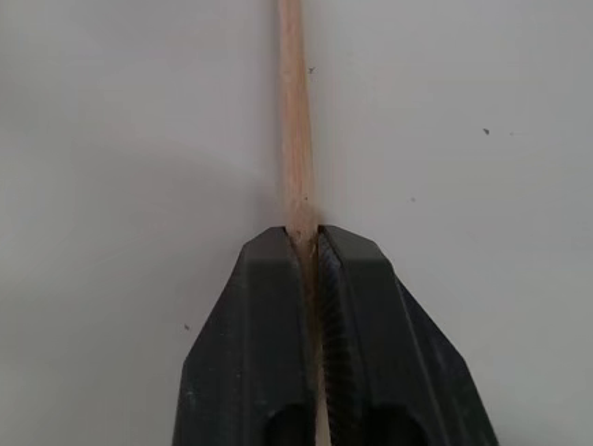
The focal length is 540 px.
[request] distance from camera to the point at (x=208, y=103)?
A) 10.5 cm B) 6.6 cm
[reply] A
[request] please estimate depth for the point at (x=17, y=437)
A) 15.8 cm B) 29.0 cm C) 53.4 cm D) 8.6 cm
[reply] D
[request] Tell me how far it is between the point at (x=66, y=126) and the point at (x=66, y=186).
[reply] 1.2 cm
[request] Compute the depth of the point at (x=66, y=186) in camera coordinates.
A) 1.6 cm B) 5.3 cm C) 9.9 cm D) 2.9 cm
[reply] C
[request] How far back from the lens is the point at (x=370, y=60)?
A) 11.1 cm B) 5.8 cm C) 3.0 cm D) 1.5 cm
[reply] A
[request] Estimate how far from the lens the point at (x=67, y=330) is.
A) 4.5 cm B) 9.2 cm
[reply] B
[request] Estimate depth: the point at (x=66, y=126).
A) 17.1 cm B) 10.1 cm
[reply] B
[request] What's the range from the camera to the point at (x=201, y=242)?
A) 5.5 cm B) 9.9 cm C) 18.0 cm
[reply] B
